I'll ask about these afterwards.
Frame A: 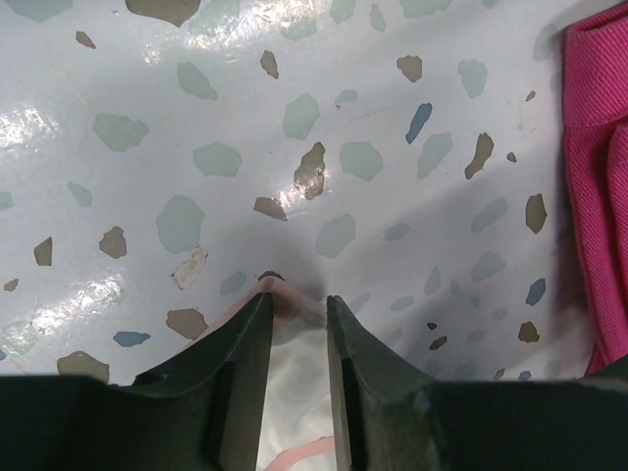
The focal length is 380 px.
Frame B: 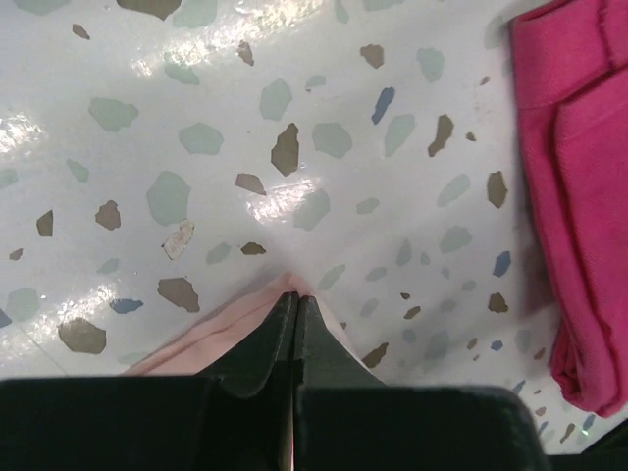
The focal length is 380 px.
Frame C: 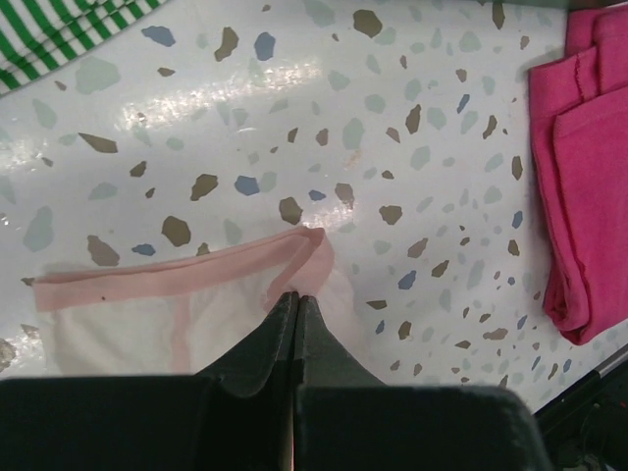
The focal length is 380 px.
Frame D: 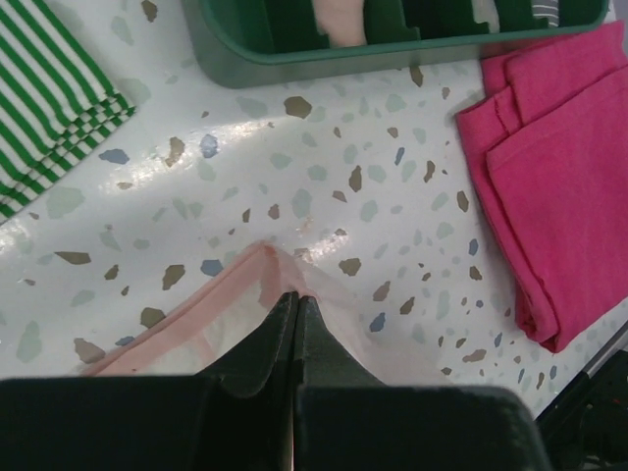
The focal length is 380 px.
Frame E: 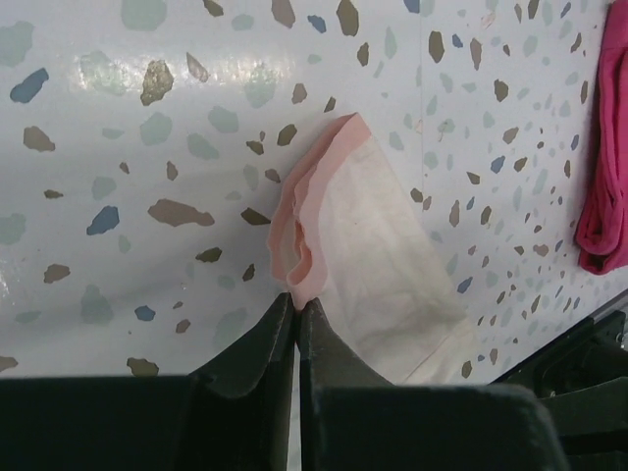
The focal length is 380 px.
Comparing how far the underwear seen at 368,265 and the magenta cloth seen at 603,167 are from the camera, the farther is the magenta cloth.
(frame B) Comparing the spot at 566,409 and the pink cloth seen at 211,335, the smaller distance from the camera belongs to the pink cloth seen at 211,335.
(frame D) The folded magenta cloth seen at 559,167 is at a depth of 36.2 cm.
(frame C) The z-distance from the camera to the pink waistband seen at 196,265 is 23.2 cm.
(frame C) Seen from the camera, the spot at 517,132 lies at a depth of 31.3 cm.
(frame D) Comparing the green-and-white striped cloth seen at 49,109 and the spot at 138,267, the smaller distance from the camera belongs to the green-and-white striped cloth seen at 49,109.
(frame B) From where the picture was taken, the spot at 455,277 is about 20.8 cm away.
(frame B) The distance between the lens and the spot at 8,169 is 12.7 cm.
